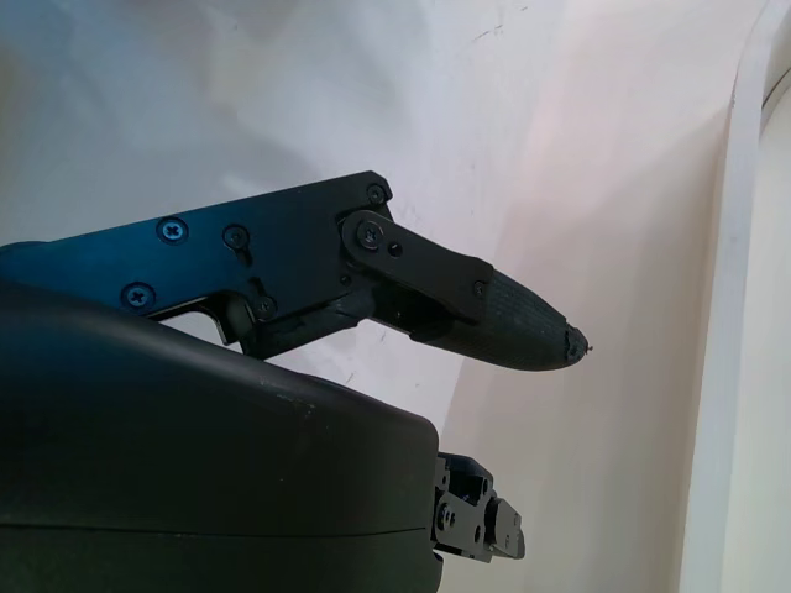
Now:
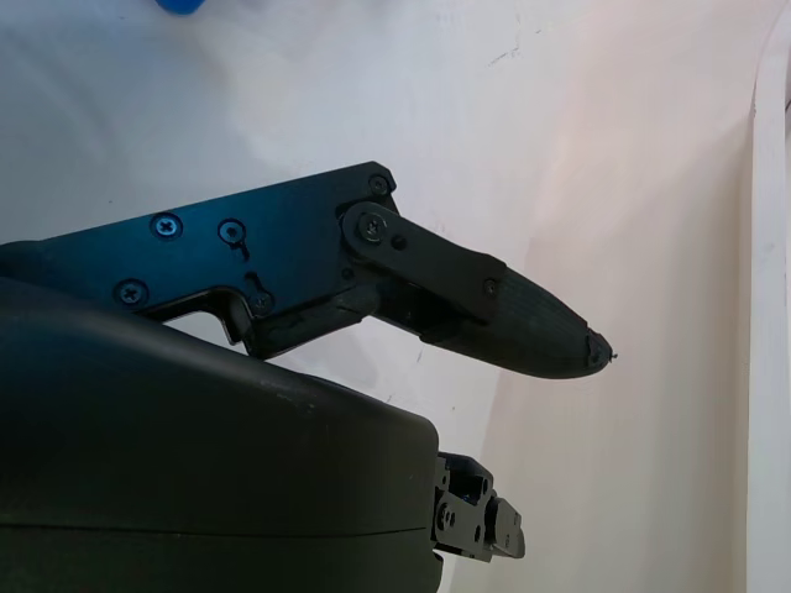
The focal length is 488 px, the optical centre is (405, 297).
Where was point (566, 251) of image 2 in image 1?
[543, 231]
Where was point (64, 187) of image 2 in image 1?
[15, 170]
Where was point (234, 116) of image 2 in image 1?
[196, 98]
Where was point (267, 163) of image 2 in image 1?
[230, 146]
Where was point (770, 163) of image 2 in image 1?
[743, 156]
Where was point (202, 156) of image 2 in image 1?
[161, 139]
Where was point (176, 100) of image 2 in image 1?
[134, 81]
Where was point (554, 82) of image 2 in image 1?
[537, 61]
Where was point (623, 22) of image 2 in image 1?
[615, 0]
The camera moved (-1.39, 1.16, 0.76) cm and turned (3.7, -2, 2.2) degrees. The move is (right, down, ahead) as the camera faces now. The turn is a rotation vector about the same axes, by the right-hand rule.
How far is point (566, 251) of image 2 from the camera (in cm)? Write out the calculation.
In image 1: (543, 231)
Lens distortion: small
Without the rotation = (543, 231) rotated by (-3.7, 2, -2.2) degrees = (558, 257)
Disparity in x = 558 − 566 = -8 px, too small to triangulate
Depth ≈ 93.5 cm
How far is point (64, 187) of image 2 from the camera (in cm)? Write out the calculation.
In image 1: (15, 170)
Lens distortion: small
Without the rotation = (15, 170) rotated by (-3.7, 2, -2.2) degrees = (43, 220)
Disparity in y = 220 − 187 = 33 px
Pixels from centre = 220 − 297 = -77 px
Depth = (focal length × move down − pixels from centre × move ahead) / disparity = (488 × 1.16 − (-77) × 0.76) / 33 = (566.08 − (-58.52)) / 33 = 624.6 / 33 = 18.9 cm
